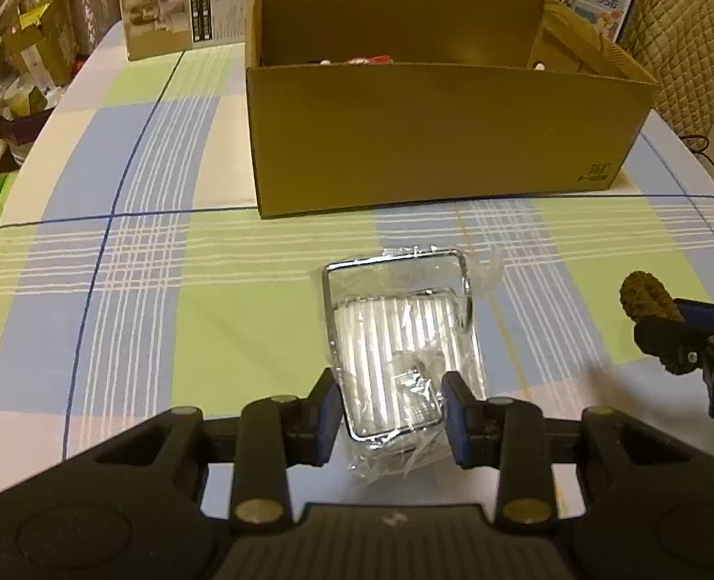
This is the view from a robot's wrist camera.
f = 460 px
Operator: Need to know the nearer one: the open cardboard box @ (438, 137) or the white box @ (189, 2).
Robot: open cardboard box
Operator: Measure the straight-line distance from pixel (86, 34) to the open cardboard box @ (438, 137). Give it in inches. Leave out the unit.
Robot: 60.0
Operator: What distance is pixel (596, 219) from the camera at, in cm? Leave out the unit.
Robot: 37.3
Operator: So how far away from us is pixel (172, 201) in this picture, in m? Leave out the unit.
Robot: 0.348
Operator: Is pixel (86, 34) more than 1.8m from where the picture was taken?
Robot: No.
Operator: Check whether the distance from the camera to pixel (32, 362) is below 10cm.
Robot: No.
